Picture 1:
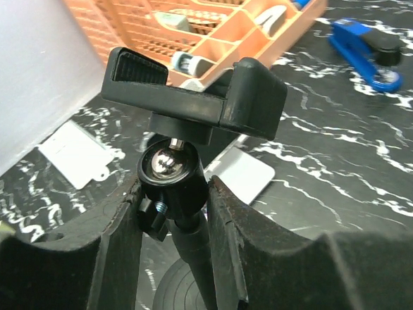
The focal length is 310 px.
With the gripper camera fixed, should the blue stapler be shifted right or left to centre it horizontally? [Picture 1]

left

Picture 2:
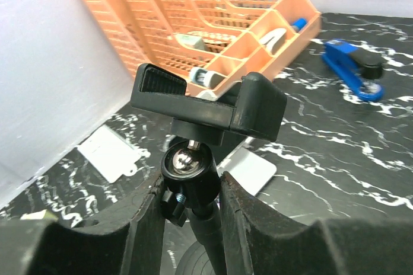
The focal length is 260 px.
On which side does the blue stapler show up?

right

